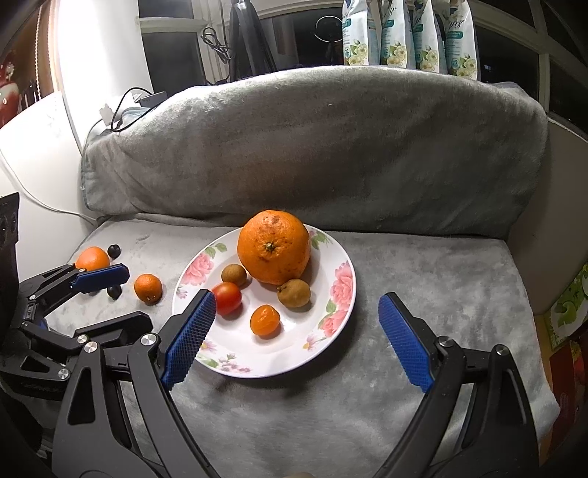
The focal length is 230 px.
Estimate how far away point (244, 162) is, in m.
0.246
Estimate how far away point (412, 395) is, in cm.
12.3
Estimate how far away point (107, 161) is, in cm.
33.1
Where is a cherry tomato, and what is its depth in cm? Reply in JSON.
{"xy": [227, 298], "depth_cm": 20.1}
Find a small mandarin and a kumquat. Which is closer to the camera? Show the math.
Small mandarin: at (147, 288), depth ~ 22.1 cm
Kumquat: at (265, 320), depth ~ 18.1 cm
Comparison: 18.1 < 22.1
Closer to the camera: kumquat
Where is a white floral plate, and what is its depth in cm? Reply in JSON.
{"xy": [338, 293], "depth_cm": 18.9}
